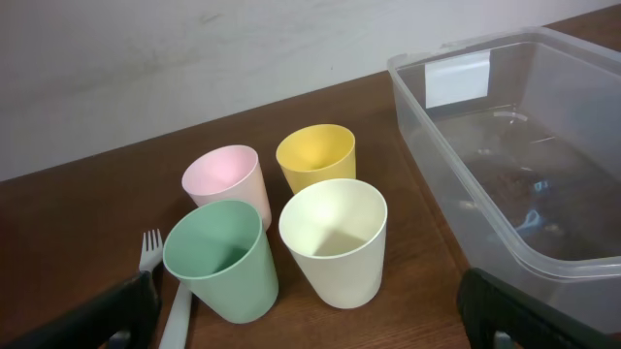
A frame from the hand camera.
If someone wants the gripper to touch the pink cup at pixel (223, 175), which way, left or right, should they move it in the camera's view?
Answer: Left.
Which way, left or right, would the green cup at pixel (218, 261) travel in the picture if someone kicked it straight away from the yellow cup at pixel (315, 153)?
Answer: Left.
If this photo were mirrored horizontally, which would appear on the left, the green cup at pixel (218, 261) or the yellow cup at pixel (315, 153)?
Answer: The yellow cup.
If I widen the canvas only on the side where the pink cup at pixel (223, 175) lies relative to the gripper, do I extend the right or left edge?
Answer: Left.
